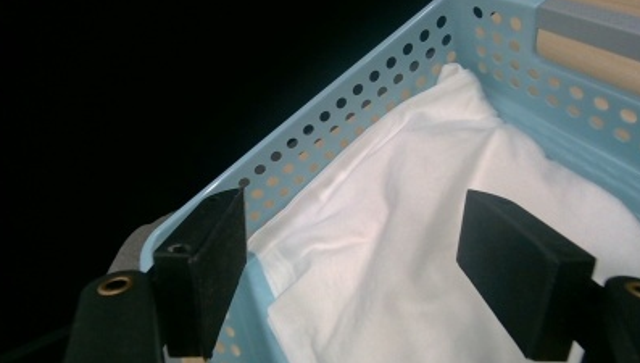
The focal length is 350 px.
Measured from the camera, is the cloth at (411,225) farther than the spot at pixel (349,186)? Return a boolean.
false
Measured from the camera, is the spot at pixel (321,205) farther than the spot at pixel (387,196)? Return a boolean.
true
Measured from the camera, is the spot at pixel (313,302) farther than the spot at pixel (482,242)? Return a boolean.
true
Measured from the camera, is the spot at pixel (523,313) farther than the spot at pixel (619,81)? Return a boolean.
false
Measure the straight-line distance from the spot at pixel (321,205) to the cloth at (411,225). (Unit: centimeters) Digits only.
8
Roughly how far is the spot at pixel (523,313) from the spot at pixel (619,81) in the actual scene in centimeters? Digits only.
20
